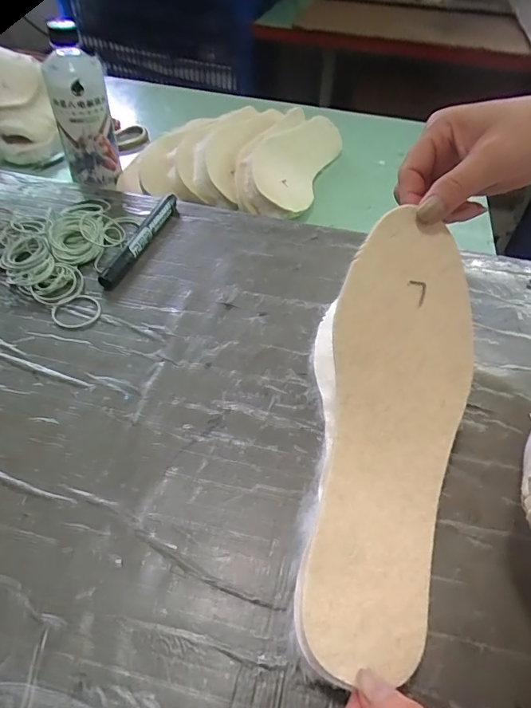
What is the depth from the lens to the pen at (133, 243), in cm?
45.7
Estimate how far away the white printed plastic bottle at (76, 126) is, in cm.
56.1
